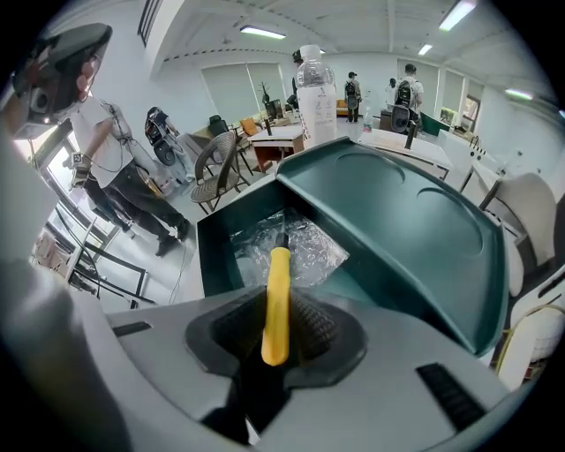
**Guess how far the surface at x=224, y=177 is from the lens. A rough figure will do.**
31 in.

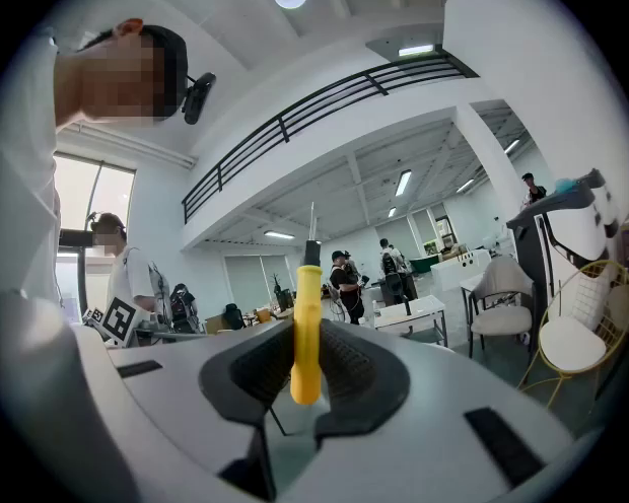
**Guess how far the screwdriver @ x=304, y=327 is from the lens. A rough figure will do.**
4 in.

